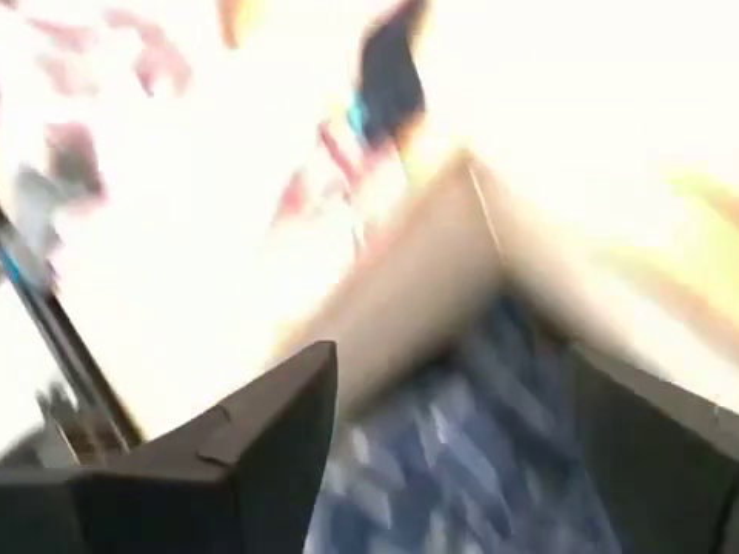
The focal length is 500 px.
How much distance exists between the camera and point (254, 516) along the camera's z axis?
6.3 cm

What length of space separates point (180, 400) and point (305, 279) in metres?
0.14

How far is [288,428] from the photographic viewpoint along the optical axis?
72mm

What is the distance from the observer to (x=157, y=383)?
41.4cm

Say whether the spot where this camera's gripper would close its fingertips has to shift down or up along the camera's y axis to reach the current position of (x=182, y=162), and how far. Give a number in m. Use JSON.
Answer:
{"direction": "up", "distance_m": 0.120}

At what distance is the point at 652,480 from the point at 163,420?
1.298 ft

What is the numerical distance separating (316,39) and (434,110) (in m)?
0.14

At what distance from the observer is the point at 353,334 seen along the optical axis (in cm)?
24.3

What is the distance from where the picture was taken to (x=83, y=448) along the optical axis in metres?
0.37

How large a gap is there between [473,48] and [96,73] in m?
0.36

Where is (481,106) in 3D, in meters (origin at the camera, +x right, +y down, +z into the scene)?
(0.084, -0.127, 0.367)

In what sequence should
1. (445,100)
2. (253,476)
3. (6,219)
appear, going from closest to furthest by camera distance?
(253,476)
(445,100)
(6,219)

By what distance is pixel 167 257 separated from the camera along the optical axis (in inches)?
16.99

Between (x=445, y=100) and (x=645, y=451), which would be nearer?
(x=645, y=451)

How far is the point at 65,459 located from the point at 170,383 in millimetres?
83

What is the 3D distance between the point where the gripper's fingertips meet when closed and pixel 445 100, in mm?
314

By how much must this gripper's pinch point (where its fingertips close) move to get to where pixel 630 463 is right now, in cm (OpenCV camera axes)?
(2.4, 1.3, -2.9)

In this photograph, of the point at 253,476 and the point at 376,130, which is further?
the point at 376,130

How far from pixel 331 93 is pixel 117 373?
0.29 metres

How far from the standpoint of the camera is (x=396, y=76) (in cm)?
40.0

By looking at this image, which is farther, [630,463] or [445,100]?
[445,100]

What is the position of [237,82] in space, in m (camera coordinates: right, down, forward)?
(-0.116, -0.174, 0.456)

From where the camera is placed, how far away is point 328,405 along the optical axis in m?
0.09

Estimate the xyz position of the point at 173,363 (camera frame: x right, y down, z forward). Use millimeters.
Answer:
(-155, 69, 412)

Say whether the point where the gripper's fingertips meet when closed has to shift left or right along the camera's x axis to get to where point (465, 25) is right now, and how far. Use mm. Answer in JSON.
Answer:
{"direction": "right", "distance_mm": 57}

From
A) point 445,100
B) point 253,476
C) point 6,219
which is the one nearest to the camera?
point 253,476

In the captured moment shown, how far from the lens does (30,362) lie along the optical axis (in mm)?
461
